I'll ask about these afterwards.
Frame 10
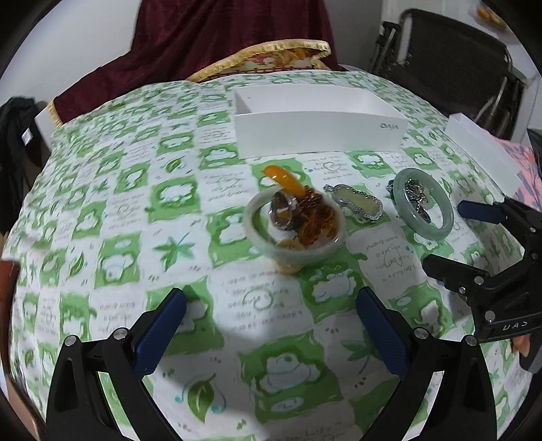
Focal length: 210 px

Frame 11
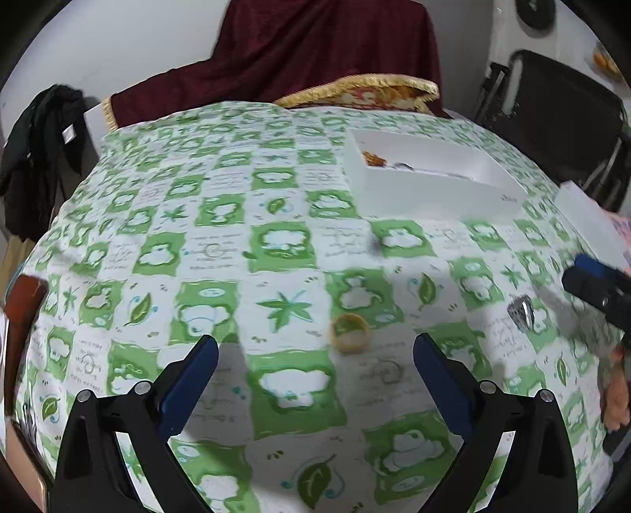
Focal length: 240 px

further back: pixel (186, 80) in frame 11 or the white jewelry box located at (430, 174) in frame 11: Pixel (186, 80) in frame 11
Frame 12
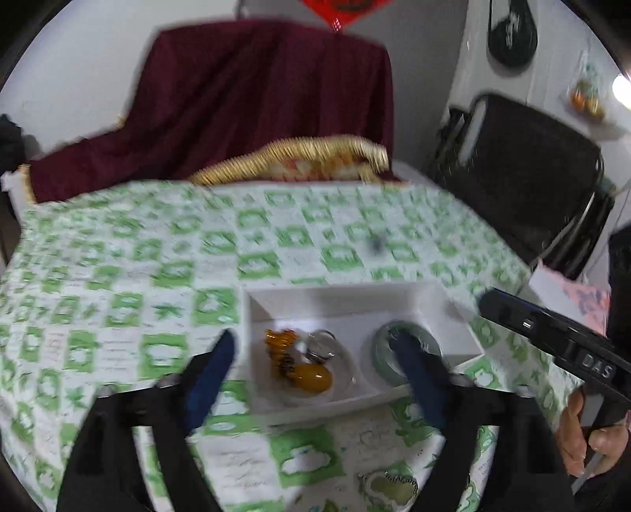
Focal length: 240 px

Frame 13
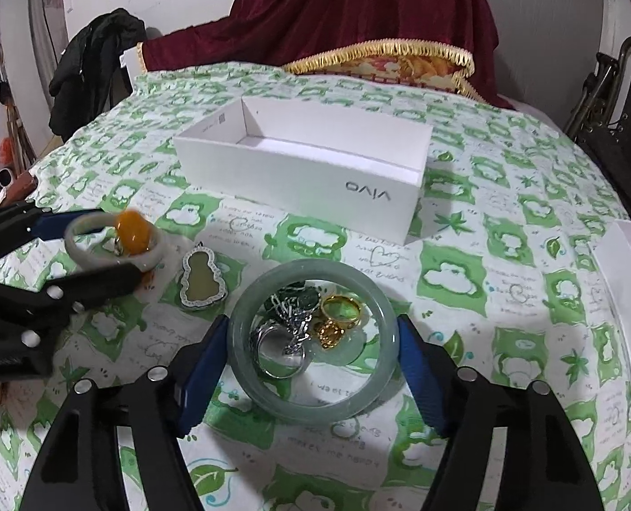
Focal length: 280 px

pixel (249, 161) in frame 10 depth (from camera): 0.183 metres
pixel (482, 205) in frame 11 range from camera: 0.185 metres
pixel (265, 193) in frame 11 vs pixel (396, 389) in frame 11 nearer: Pixel (396, 389) in frame 11
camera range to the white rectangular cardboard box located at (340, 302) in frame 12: 0.209 metres
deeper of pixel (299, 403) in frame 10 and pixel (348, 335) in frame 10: Pixel (348, 335) in frame 10
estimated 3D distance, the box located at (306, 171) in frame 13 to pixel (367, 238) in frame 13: 0.057 metres
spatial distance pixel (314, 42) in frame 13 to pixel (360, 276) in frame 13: 0.476 metres
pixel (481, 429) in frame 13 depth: 0.049 metres
